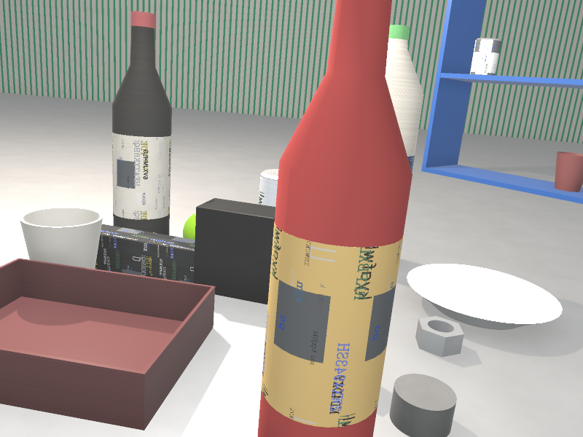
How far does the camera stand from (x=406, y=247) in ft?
2.526

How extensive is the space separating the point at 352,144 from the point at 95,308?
13.52 inches

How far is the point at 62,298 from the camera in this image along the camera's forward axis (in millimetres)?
482

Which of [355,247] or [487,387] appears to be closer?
[355,247]

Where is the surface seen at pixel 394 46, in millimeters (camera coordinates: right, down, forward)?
(127, -212, 603)

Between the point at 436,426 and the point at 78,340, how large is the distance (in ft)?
0.973

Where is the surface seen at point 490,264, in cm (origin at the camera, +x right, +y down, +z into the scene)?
(29.2, 6.8, 72.2)

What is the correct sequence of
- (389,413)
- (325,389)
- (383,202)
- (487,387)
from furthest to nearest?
(487,387)
(389,413)
(325,389)
(383,202)

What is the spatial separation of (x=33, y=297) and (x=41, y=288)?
14 mm

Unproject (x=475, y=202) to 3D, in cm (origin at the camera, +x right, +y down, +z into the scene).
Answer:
(43.8, -3.9, 116.8)

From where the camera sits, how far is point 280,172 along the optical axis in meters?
0.272

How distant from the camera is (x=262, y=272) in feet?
1.698

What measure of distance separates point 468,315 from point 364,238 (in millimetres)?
284

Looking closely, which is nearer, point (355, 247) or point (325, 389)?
point (355, 247)

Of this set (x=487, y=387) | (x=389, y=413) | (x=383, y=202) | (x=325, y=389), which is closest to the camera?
(x=383, y=202)

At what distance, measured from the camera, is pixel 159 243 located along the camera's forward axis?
1.804ft

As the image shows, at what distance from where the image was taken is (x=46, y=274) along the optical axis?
47.8 cm

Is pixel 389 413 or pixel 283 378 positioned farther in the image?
pixel 389 413

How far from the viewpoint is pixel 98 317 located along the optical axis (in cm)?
46.2

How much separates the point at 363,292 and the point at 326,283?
0.068 ft

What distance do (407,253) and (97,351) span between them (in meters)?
0.478

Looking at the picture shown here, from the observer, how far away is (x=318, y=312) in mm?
265

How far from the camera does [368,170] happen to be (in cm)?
24.7
